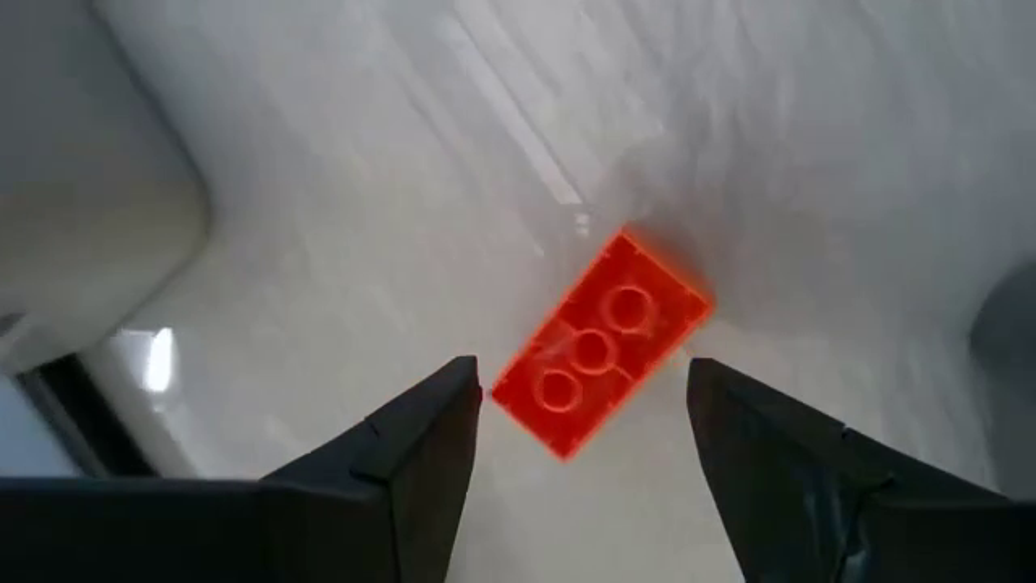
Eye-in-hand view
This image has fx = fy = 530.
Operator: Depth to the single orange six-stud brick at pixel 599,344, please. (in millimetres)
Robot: 140 mm.
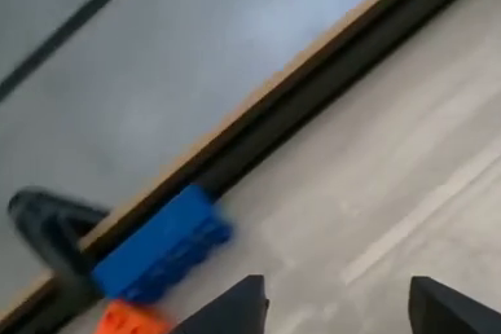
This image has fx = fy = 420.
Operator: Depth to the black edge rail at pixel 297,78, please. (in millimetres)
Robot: 218 mm.
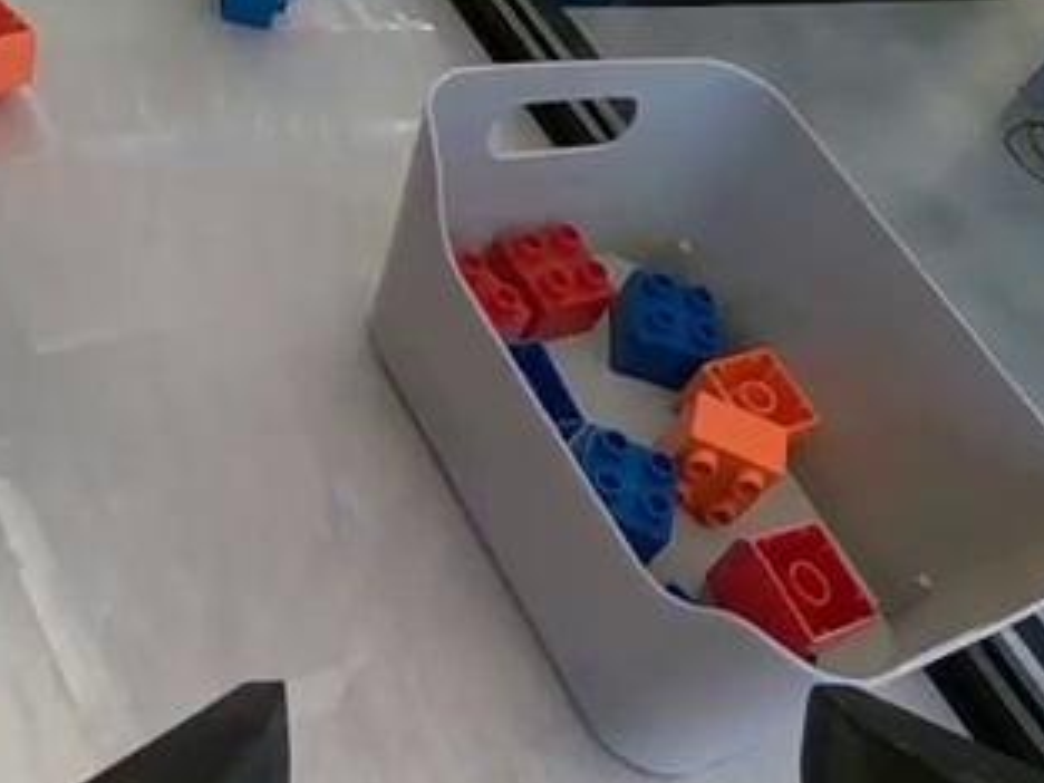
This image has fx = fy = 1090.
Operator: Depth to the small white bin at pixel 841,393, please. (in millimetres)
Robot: 352 mm.
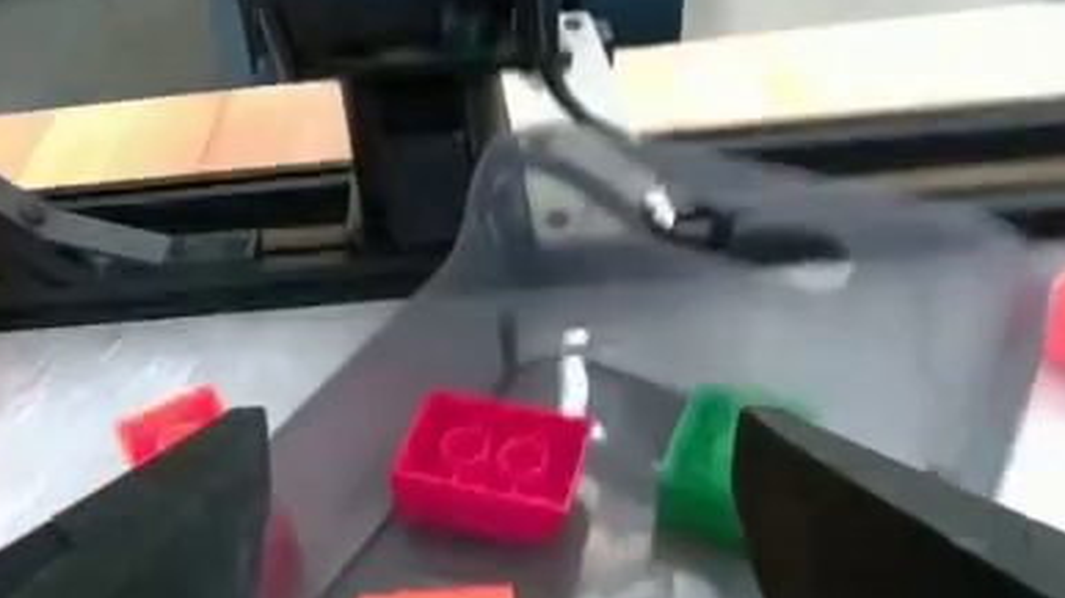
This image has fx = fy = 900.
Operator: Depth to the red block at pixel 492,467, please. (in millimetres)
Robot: 238 mm.
